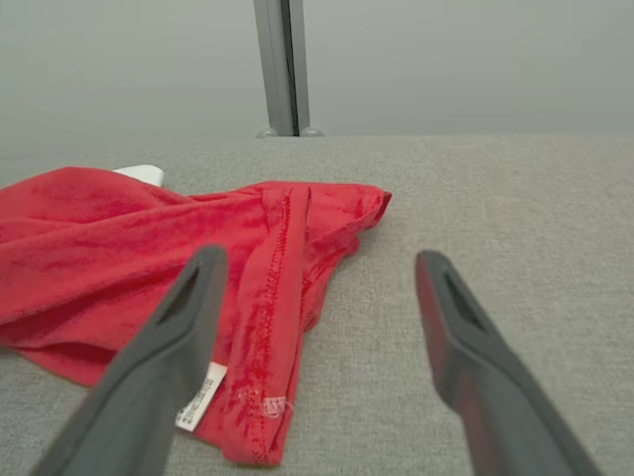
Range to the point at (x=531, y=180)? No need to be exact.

Estimated at 35 cm.

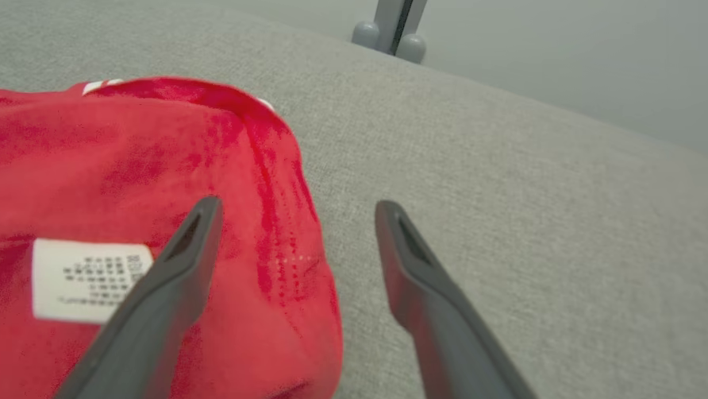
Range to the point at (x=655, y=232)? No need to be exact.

Estimated at 23 cm.

